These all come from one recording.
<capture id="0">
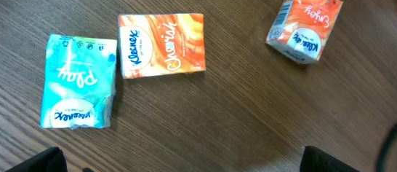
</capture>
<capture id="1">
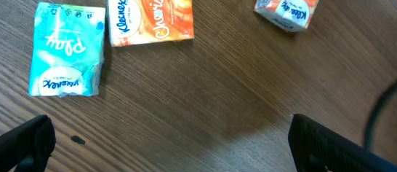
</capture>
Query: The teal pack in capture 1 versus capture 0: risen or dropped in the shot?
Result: risen
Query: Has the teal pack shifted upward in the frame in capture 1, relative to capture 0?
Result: yes
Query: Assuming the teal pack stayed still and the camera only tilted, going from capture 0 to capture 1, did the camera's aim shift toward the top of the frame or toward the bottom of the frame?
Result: toward the bottom of the frame
